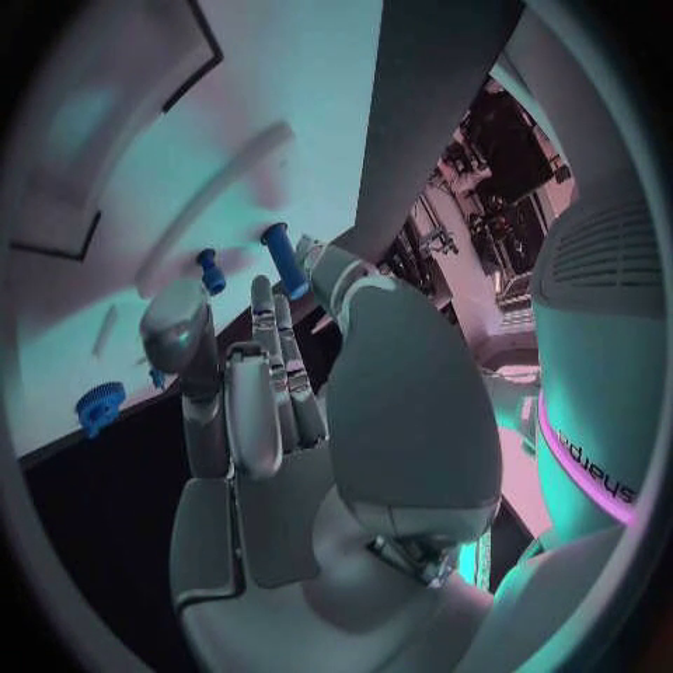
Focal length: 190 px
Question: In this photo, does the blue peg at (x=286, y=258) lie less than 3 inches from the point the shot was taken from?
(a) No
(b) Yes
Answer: a

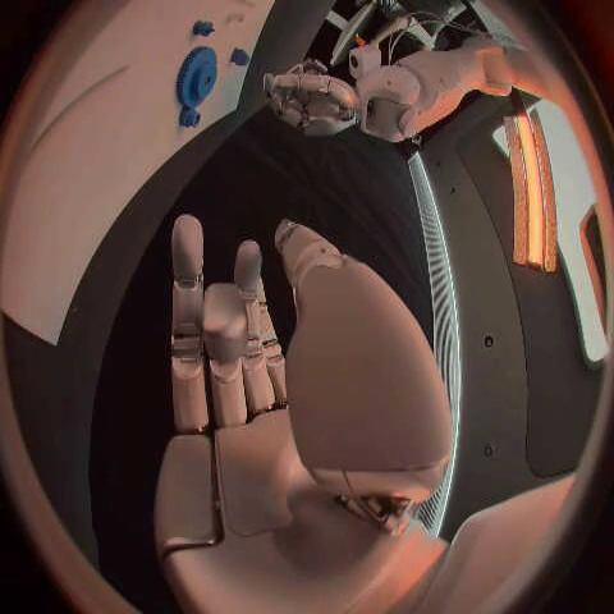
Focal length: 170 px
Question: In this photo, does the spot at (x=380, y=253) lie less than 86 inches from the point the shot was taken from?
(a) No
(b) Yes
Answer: b

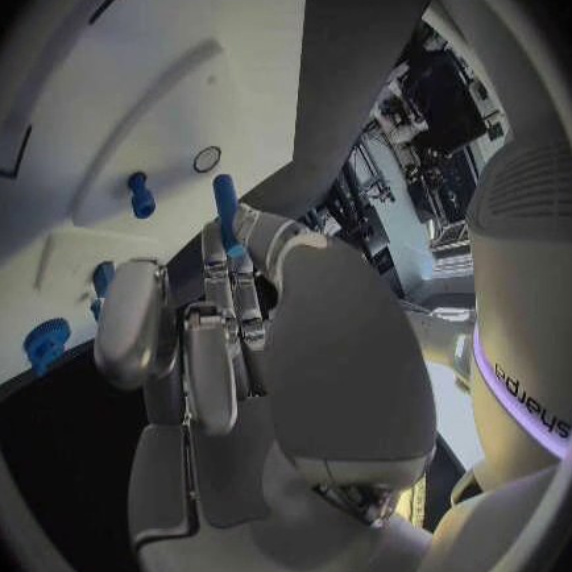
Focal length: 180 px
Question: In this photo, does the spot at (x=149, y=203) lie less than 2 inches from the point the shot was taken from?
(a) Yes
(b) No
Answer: b

